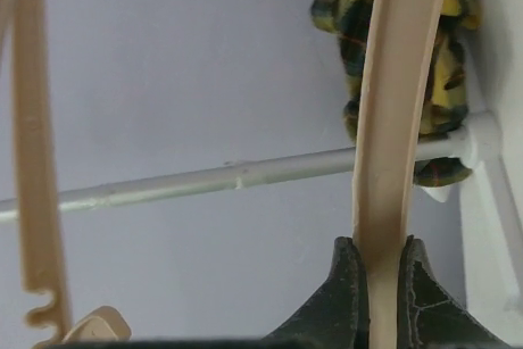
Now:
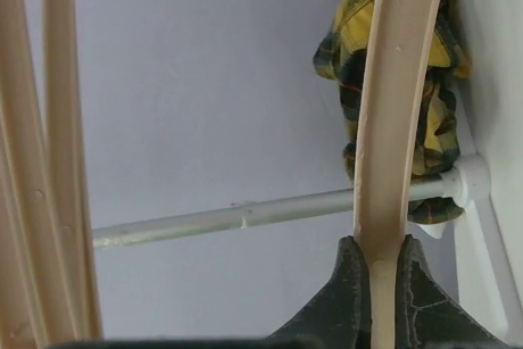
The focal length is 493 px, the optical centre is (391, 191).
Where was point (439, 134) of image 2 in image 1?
[448, 89]
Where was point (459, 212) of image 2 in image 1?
[467, 173]
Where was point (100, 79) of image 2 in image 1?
[80, 27]
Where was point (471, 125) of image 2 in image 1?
[481, 80]
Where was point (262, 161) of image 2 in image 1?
[257, 119]
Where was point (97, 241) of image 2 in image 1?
[82, 203]
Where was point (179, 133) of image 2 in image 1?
[167, 87]
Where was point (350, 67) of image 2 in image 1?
[351, 16]
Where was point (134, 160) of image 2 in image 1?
[121, 117]
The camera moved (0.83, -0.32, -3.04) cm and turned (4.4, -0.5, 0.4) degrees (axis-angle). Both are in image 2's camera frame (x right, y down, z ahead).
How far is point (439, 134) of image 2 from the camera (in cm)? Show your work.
Match in image 1: (448, 89)
Lens distortion: small
Without the rotation = (448, 89) rotated by (-4.4, 0.5, -0.4) degrees = (451, 127)
Shift in x = 451 − 439 = 12 px
Pixels from centre = 451 − 391 = 60 px
Depth = (focal length × move right − pixels from centre × move ahead) ÷ shift = (493 × 0.83 − 60 × (-3.04)) ÷ 12 = (409.19 − (-182.4)) ÷ 12 = 591.59 ÷ 12 = 49.3 cm
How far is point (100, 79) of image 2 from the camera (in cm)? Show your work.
Match in image 1: (80, 27)
Lens distortion: small
Without the rotation = (80, 27) rotated by (-4.4, 0.5, -0.4) degrees = (92, 71)
Shift in x = 92 − 100 = -8 px, too small to triangulate
Depth by eye ≈ 59.5 cm
